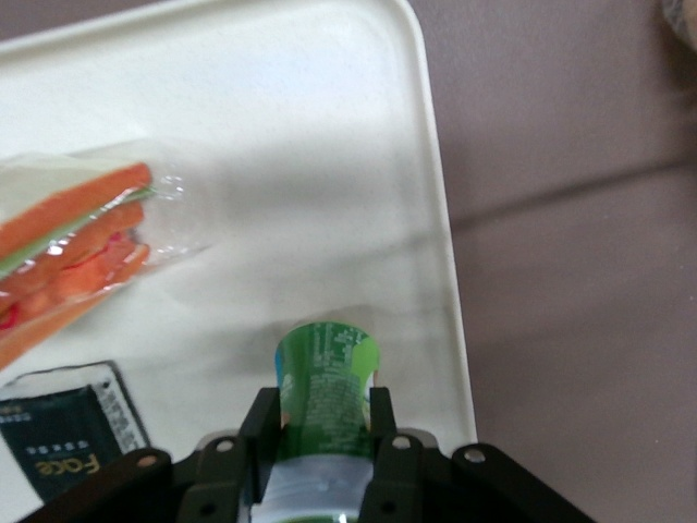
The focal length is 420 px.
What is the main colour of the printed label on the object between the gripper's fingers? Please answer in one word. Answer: Green
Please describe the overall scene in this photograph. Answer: A pale tray rests on a brownish-grey surface, and a black gripper reaches in from the bottom of the view. A clear-wrapped item with orange and green layers, resembling a sandwich, lies at the left above a dark packet with gold lettering. A container with a green printed label is positioned between the gripper's fingers.
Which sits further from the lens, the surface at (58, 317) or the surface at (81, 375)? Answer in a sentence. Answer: Of the surface at (81, 375) and the surface at (58, 317), the more remote from the camera is the surface at (81, 375).
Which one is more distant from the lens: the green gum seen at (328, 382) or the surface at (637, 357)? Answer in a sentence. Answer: Between the green gum seen at (328, 382) and the surface at (637, 357), the object deeper in the scene is the surface at (637, 357).
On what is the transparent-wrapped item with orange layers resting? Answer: On the pale tray
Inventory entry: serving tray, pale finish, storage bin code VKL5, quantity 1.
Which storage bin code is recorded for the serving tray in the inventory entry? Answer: The recorded storage bin code is VKL5.
